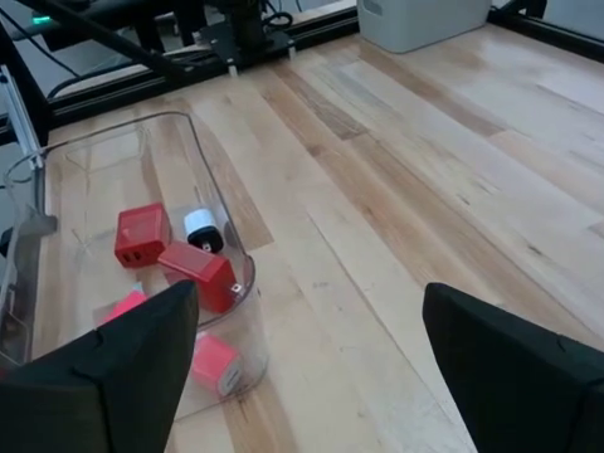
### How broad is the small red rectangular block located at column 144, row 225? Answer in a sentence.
To grasp the small red rectangular block located at column 144, row 225, the gripper must open about 51 mm.

